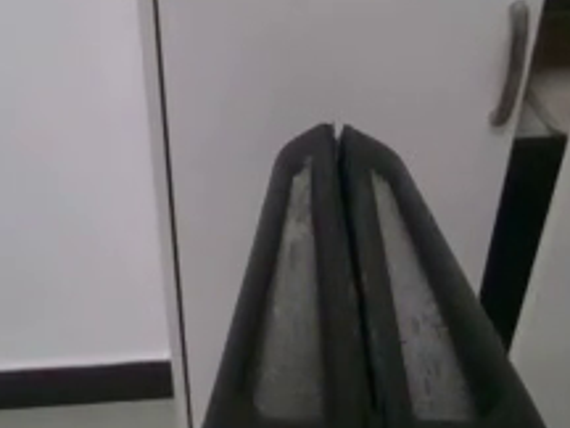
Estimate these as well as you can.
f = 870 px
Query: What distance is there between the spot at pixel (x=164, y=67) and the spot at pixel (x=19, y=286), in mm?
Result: 596mm
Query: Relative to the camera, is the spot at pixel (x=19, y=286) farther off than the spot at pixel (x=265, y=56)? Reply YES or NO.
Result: YES
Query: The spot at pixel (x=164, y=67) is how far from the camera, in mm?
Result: 540mm
